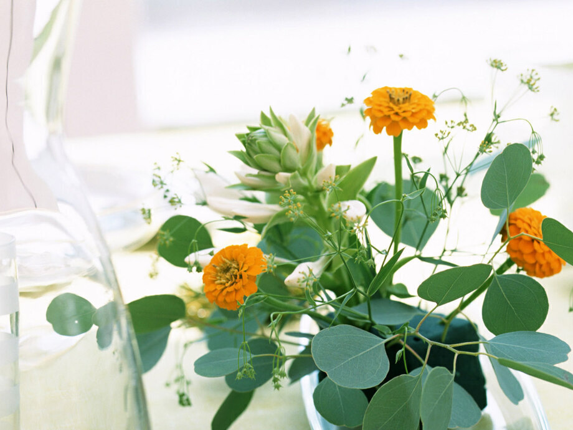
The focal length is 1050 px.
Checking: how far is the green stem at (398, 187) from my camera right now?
The camera is 0.585 m from the green stem at (398, 187).

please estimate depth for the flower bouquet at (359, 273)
0.591 m from the camera.

